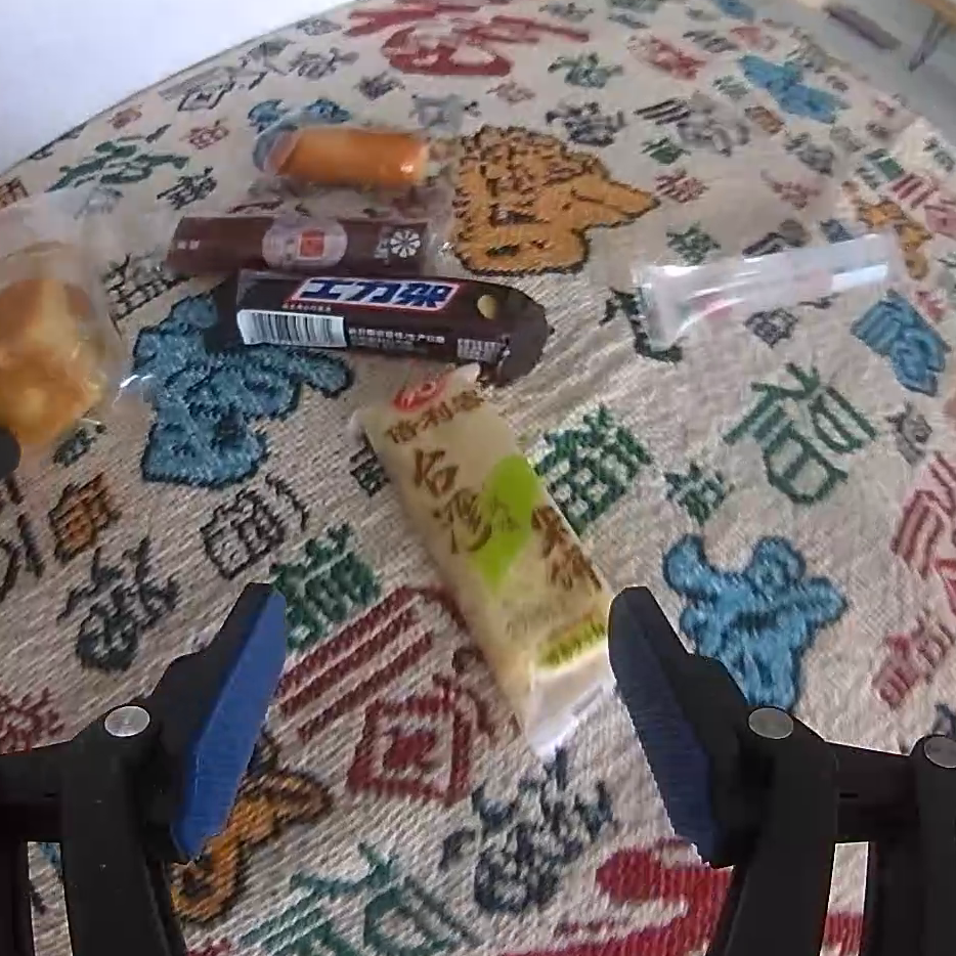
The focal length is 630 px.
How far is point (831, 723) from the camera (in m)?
0.139
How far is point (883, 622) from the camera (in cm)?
15.2
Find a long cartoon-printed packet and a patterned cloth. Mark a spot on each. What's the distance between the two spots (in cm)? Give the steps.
Long cartoon-printed packet: pixel (531, 598), depth: about 14.3 cm
Patterned cloth: pixel (941, 501), depth: about 17.1 cm
Difference in the image plane: about 15.6 cm
Depth difference = 17.1 - 14.3 = 2.8 cm
Total distance = sqrt(difference in the image plane^2 + depth difference^2) = sqrt(15.6^2 + 2.8^2) = 15.8 cm
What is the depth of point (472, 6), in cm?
32.3
